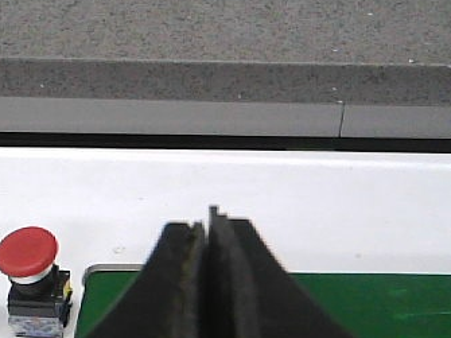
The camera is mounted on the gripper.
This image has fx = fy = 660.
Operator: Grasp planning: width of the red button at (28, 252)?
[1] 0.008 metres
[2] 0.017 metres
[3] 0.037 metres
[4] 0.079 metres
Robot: 3
